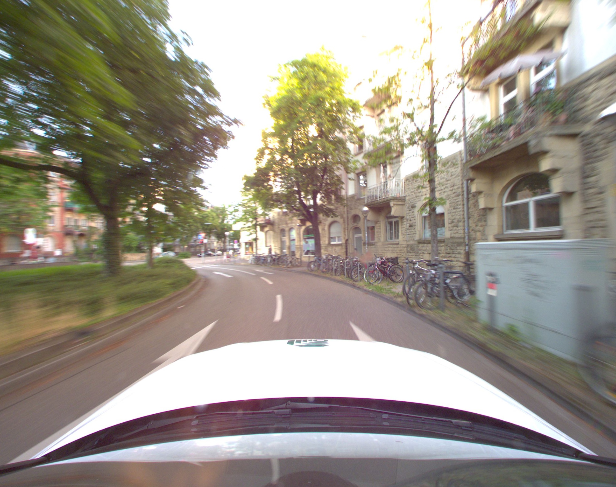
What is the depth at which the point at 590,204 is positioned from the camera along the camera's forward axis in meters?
6.74

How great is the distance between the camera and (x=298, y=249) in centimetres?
2735

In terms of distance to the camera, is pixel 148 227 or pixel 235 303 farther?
pixel 148 227

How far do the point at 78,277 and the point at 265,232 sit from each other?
2320 cm

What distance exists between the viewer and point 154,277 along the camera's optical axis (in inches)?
386

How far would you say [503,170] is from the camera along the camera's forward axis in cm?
942

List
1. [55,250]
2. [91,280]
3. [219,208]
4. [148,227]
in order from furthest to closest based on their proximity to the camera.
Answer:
[219,208] → [55,250] → [148,227] → [91,280]

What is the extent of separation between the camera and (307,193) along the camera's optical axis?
1920cm

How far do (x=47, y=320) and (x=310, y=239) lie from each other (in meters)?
22.2

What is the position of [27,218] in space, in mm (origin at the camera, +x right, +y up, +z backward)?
(-36276, 3234, -31926)

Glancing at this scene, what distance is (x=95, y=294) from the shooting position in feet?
21.4

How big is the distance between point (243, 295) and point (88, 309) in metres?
4.34

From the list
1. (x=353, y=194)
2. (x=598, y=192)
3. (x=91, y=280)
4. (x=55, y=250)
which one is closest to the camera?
(x=598, y=192)

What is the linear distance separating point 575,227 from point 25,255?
5687cm

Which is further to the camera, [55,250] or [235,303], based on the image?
[55,250]

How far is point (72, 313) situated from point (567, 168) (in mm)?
12329

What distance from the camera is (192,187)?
1235 centimetres

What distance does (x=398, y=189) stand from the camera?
15549 mm

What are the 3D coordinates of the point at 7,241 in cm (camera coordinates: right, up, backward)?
(-4336, 29, -3561)

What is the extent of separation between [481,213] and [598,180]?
13.0ft

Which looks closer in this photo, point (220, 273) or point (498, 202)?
point (498, 202)

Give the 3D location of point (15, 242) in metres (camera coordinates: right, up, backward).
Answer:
(-42.70, 0.10, -35.98)

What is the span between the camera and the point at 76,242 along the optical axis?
4358cm
